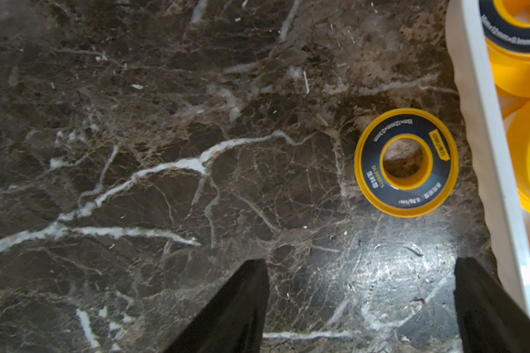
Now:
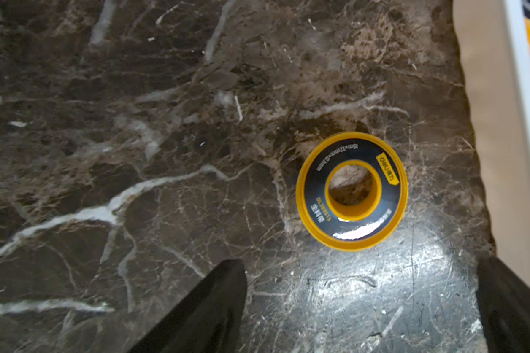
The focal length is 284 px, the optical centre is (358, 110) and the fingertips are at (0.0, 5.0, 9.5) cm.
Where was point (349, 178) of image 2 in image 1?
[401, 153]
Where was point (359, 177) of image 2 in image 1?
[411, 152]
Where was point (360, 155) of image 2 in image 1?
[414, 130]
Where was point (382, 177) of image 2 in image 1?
[433, 152]
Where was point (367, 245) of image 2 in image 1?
[416, 213]
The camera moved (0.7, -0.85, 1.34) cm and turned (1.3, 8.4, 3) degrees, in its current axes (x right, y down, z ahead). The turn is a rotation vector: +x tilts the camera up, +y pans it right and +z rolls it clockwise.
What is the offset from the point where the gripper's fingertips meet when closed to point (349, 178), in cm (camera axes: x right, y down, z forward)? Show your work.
Same point in image 1: (401, 153)
Lens distortion: small, but non-square pixels can throw off triangulation
Estimated depth ≈ 15.8 cm
Right of the camera ≈ -0.5 cm
Down from the camera ≈ 3.5 cm
From the fingertips = (right, down, depth) − fingertips = (-0.5, 3.5, 15.8) − (0.0, 5.0, 9.5) = (-0.5, -1.5, 6.3) cm
Between the fingers? no
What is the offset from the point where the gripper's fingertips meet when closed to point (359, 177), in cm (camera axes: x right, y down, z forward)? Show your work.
Same point in image 1: (411, 152)
Lens distortion: small, but non-square pixels can throw off triangulation
Estimated depth ≈ 15.9 cm
Right of the camera ≈ 0.1 cm
Down from the camera ≈ 3.5 cm
From the fingertips = (right, down, depth) − fingertips = (0.1, 3.5, 15.9) − (0.0, 5.0, 9.5) = (0.1, -1.5, 6.4) cm
Between the fingers? no
